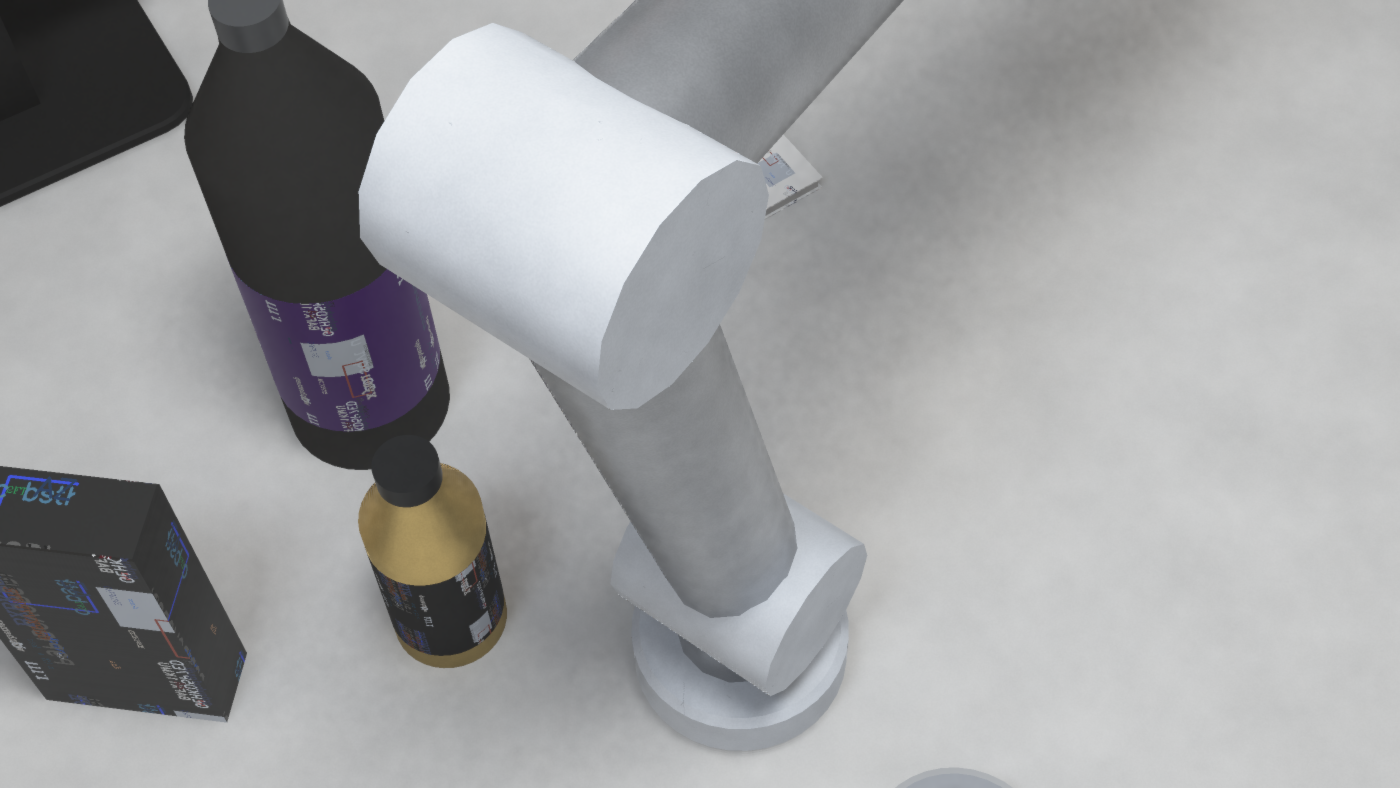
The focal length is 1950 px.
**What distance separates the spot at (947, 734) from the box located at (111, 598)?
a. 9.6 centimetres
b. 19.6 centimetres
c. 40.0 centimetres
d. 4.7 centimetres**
c

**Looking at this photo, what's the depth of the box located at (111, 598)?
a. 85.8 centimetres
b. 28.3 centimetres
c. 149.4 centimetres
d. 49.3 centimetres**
a

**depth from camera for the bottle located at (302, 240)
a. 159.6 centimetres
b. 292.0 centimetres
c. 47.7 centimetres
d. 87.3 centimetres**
d

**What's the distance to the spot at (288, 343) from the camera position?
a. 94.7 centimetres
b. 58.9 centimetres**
a

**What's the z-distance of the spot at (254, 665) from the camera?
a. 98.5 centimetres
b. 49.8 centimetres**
a

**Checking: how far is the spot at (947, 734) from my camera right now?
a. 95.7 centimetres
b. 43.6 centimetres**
a

